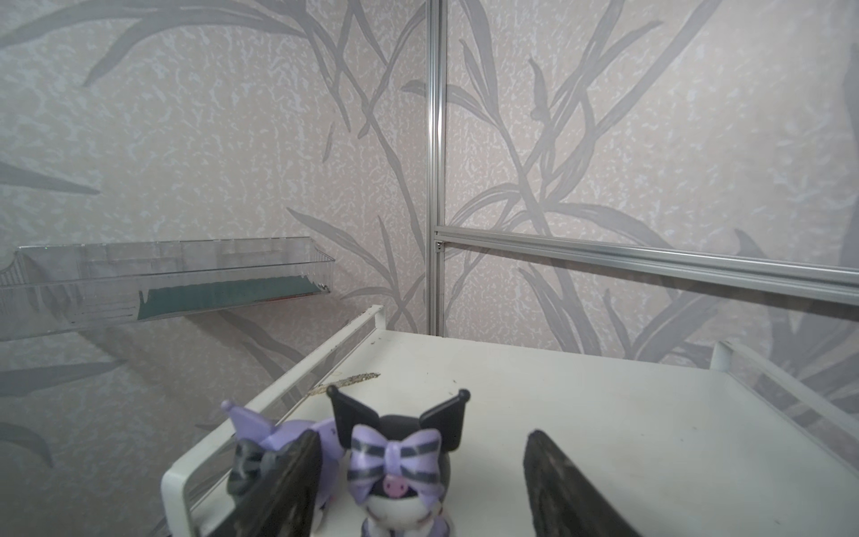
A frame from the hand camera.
- What is the forward (approach-axis) distance from the jaw tips to the lilac figurine at (264, 439) in cm? Digits only.
= 1.7
- can u tell if the lilac figurine at (264, 439) is left or right of gripper
= left
